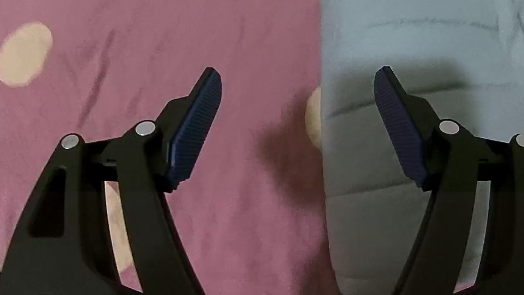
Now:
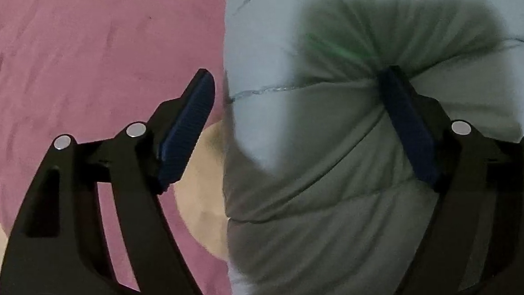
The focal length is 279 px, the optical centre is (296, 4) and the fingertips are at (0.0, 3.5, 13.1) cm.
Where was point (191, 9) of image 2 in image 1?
[300, 22]
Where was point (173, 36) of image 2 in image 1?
[285, 43]
